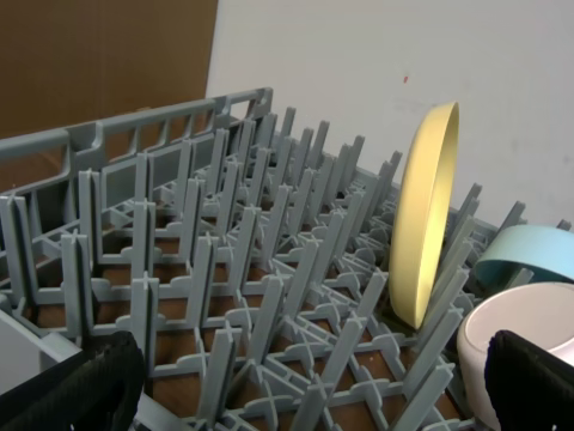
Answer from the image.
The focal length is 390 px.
What's the distance to the spot at pixel column 554, row 302 from the camera position? Tell me briefly.
Answer: Maybe 0.250 m.
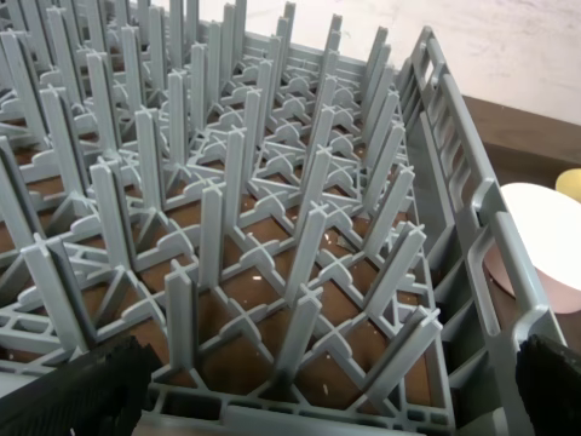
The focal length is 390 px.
What's the distance to the spot at pixel column 413, row 355 from the camera position? Tell me briefly.
Answer: Maybe 0.177 m.
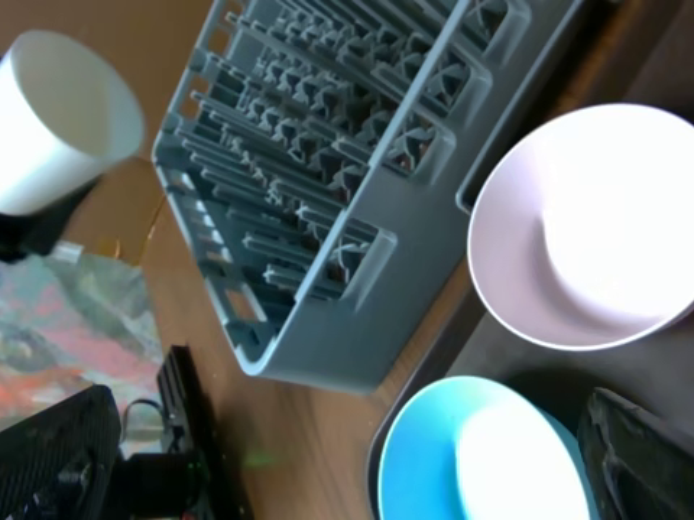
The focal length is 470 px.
What's the distance to the spot at pixel column 135, row 334 from the camera position? Tell me briefly.
Answer: Maybe 1.017 m.
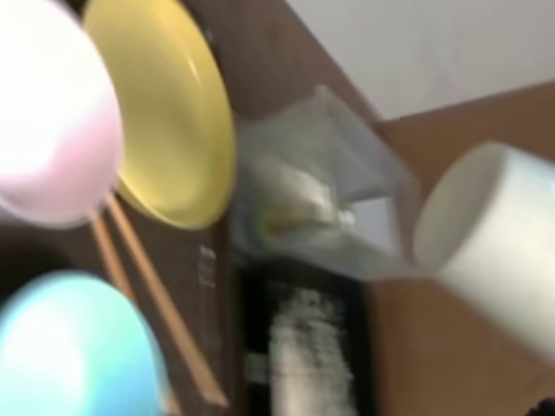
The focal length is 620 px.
What's the distance to the spot at pixel column 455, row 57 from the camera position? Tell me briefly.
Answer: Maybe 0.902 m.
